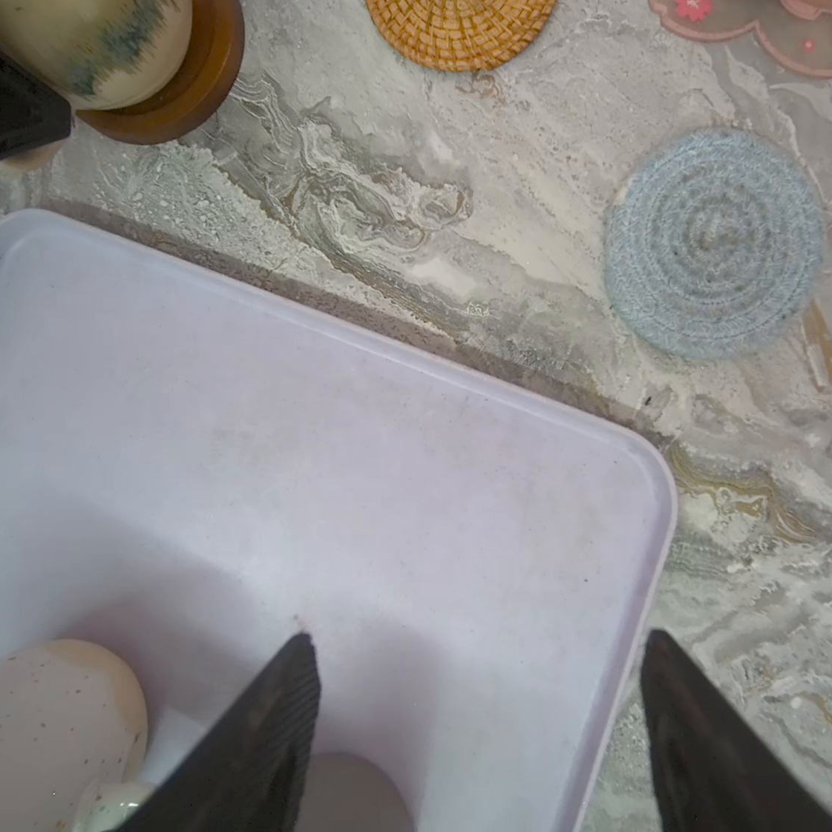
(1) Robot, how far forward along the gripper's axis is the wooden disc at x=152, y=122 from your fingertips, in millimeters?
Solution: 231 mm
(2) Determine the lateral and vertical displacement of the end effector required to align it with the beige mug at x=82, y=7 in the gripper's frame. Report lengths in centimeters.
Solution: 15.7 cm left and 12.2 cm up
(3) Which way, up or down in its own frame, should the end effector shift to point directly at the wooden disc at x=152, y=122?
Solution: up
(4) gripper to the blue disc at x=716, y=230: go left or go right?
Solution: right
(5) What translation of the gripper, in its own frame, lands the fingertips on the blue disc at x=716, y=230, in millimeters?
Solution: 119 mm right, 38 mm up and 190 mm forward
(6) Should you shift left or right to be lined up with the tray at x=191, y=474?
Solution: left
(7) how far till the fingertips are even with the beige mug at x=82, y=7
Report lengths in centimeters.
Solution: 17.6 cm
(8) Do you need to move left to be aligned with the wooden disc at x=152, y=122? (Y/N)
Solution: Y
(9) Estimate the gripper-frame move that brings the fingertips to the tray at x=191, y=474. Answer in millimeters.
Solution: 148 mm left, 70 mm down and 148 mm forward
